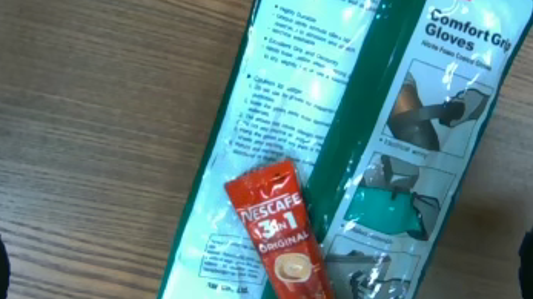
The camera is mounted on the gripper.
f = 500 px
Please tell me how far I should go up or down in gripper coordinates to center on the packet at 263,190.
down by 3.1 in
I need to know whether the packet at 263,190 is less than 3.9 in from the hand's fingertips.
no
